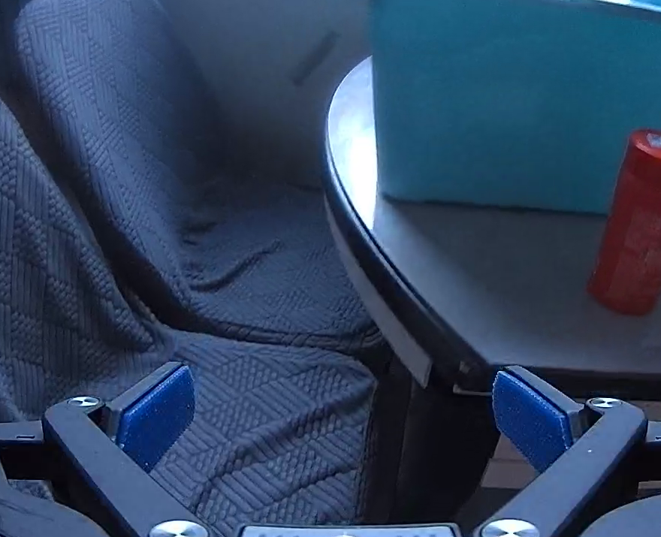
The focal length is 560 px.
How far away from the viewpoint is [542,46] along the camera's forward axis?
33.1 centimetres

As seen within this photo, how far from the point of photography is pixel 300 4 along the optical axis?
100.2 cm

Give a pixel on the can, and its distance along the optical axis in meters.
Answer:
(645, 221), 0.290 meters

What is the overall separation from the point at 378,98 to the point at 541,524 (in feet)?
1.18

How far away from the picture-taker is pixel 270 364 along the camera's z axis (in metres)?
0.71

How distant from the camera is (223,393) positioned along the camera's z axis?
2.203 feet

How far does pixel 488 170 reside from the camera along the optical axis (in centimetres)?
40.3

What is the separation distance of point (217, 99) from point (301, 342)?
61.9 cm

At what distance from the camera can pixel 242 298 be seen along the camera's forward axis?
2.681ft

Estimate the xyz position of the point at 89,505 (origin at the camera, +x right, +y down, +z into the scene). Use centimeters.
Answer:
(-3.6, 3.6, 7.4)

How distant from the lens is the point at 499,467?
413 millimetres

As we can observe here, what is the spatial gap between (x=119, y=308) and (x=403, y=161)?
0.46 meters

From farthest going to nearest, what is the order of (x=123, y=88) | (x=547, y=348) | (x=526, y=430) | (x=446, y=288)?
(x=123, y=88), (x=446, y=288), (x=547, y=348), (x=526, y=430)

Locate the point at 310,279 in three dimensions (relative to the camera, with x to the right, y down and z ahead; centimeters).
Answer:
(-3.0, 1.6, 85.9)

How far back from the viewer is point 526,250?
386mm

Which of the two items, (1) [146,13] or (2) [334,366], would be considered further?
(1) [146,13]

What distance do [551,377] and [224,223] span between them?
0.76 metres
